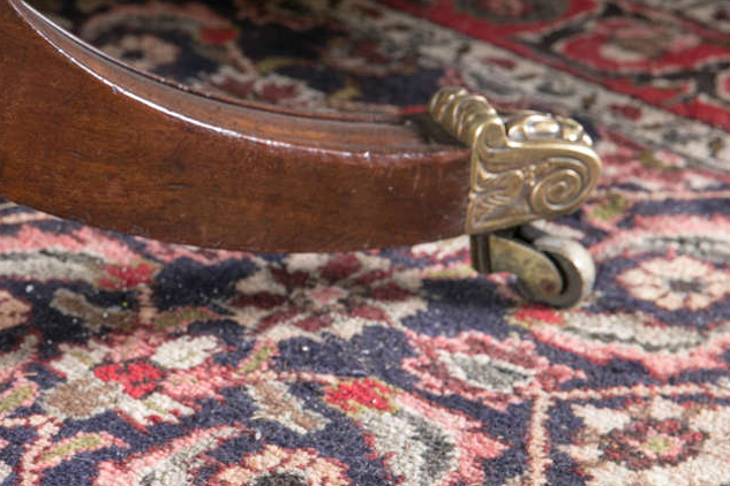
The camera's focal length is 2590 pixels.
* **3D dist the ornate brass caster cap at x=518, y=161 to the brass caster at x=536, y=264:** 7.0 cm.
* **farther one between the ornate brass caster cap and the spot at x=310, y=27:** The spot at x=310, y=27.
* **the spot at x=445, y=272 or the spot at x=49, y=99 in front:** The spot at x=49, y=99.
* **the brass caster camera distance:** 110.5 cm.
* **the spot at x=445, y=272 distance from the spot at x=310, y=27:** 27.7 cm.
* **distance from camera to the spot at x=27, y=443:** 102.2 cm.
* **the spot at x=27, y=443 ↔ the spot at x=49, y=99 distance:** 14.6 cm.
